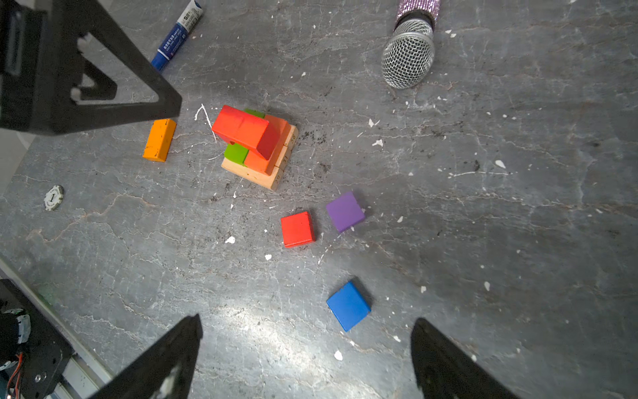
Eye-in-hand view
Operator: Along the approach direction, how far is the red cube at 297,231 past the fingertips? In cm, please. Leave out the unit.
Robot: 13.0
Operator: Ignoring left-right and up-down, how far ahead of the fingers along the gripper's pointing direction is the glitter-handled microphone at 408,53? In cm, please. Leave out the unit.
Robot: 18.3
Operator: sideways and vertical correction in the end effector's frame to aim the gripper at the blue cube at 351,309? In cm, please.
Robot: right by 4.3, down by 8.6
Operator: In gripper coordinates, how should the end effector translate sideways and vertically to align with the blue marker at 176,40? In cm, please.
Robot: left by 20.1, up by 14.0
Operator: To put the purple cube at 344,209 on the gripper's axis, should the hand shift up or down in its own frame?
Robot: down
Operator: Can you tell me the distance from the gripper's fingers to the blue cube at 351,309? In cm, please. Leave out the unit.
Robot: 12.2
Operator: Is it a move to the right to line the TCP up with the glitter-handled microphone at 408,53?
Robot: Yes
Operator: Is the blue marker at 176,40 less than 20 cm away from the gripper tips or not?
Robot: No
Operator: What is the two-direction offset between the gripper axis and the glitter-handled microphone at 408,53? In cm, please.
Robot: right by 10.1, up by 10.8
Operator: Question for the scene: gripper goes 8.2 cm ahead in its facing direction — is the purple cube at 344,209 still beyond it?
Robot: Yes
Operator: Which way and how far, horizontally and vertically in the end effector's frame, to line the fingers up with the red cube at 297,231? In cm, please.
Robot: left by 0.6, down by 4.4
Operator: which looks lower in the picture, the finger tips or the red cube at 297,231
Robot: The finger tips
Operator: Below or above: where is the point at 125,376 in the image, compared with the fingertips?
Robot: Below
